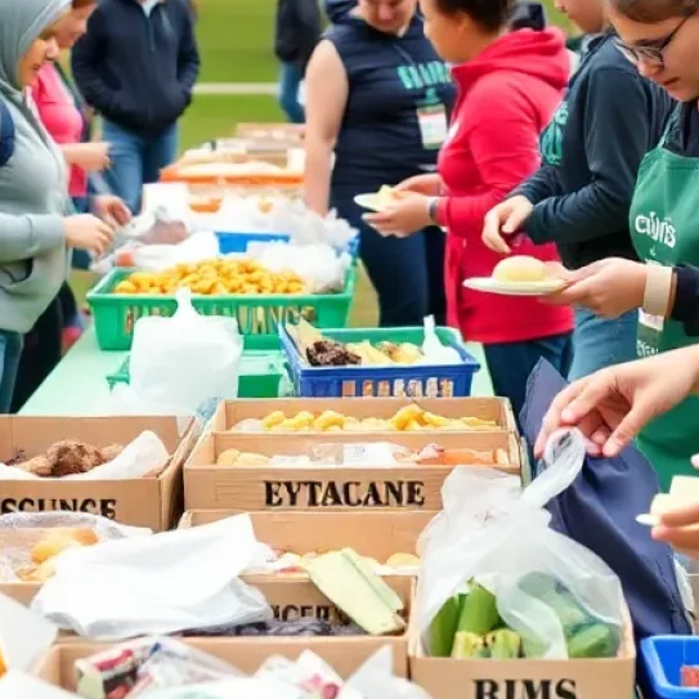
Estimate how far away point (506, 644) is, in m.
2.080
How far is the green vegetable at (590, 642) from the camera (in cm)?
209.8
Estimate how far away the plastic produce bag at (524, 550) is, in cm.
218.9
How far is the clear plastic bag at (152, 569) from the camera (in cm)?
221.1
